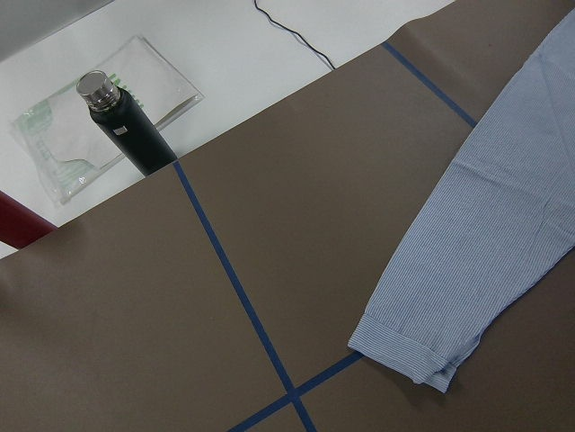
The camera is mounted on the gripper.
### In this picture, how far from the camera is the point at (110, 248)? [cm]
Approximately 61.6 cm.

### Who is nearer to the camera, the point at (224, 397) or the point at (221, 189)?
The point at (224, 397), I think.

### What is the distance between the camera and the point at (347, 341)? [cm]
Close to 49.4 cm.

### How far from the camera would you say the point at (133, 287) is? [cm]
Looks like 58.1 cm.

